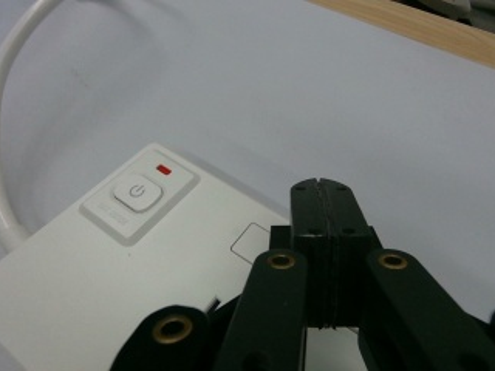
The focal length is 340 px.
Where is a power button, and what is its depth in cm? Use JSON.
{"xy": [138, 192], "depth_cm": 12.9}
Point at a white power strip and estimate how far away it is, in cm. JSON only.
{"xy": [149, 248], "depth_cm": 11.7}
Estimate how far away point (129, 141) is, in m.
0.179
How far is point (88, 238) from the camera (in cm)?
11.9
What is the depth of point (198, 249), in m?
0.118
